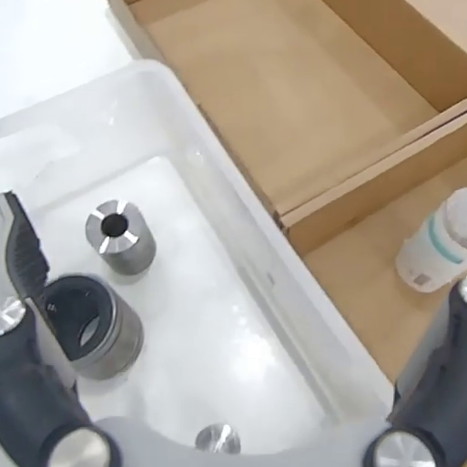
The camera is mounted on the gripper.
- Roughly how long would you say the sleeve is in inches? Leave out the unit.
= 2.2
- Estimate depth: the sleeve. Answer in inches. Leave out the unit.
= 11.0
- Can I get the width of the sleeve in inches? Leave out the unit.
= 1.4
